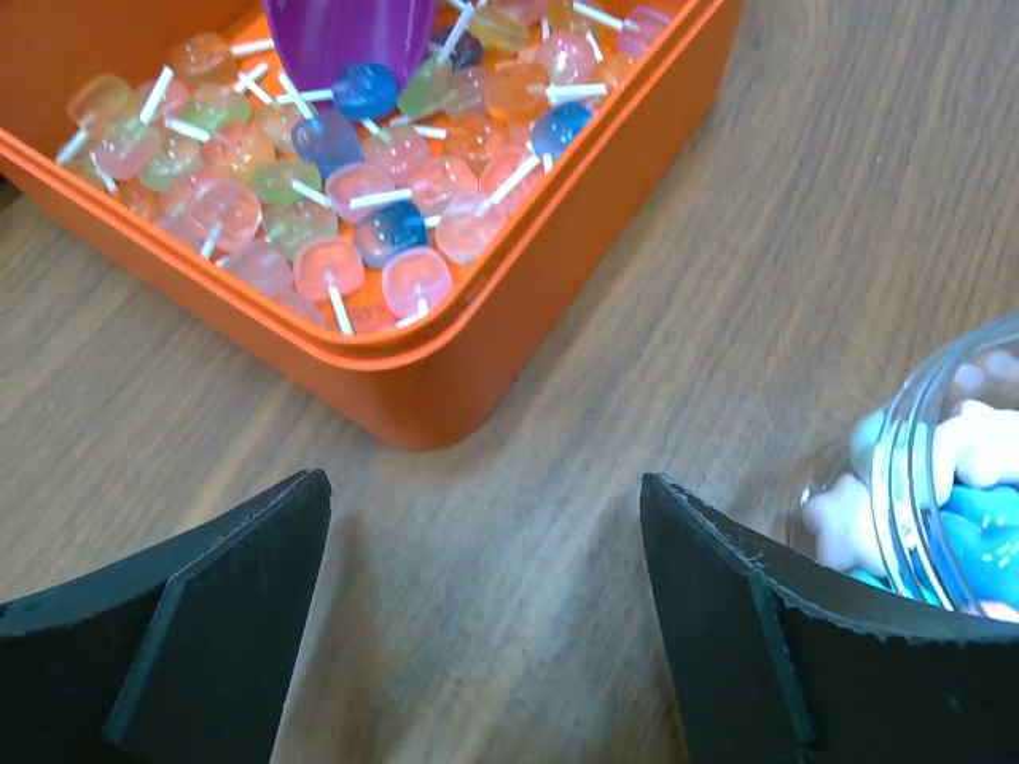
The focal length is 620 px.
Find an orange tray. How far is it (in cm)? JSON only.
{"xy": [419, 385], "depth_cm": 13.4}
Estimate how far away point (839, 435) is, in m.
0.169
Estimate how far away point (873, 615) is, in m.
0.071
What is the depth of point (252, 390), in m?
0.182
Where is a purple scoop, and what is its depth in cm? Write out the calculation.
Position in the image: (324, 35)
Edge pixels: (276, 44), (425, 44)
Size in the image = 425 − 276 = 149 px
True size ≈ 5.1 cm
Distance = focal length × true size ÷ size in the image = 620 × 5.1 ÷ 149 = 21.2 cm
